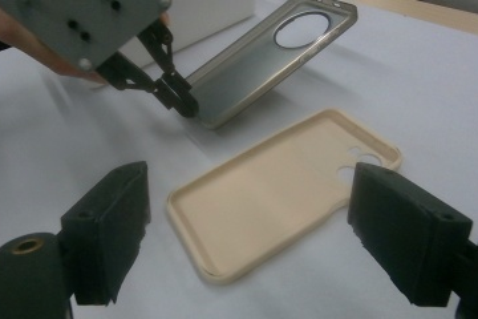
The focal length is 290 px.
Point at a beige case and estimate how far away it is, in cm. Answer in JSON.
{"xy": [275, 193], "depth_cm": 21.6}
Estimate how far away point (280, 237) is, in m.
0.188
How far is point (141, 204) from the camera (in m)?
0.089
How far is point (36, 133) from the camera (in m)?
0.308
